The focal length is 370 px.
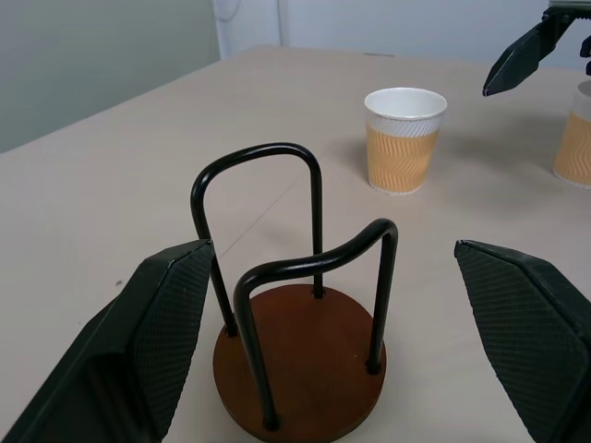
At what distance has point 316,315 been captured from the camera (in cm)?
23.9

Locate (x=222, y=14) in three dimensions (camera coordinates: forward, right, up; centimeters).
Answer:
(102.6, -20.8, 59.4)

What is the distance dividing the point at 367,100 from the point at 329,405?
10.77 inches

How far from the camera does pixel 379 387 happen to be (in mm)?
201

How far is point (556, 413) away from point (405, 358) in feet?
0.54

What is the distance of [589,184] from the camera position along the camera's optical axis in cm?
35.5

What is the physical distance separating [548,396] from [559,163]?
39.5 centimetres

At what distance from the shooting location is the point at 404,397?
0.20 m

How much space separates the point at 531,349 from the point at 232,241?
27.2cm

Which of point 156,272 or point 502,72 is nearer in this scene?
point 156,272

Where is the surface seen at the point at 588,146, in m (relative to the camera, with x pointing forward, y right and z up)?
(0.346, 0.283, 0.074)

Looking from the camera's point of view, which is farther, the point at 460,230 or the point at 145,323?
the point at 460,230

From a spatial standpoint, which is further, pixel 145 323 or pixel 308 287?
pixel 308 287

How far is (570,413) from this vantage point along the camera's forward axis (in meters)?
0.06

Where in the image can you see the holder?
[300, 369]

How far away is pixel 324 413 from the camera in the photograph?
190 millimetres

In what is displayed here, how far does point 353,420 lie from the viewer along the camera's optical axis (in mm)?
188

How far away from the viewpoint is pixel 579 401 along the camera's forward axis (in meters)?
0.06
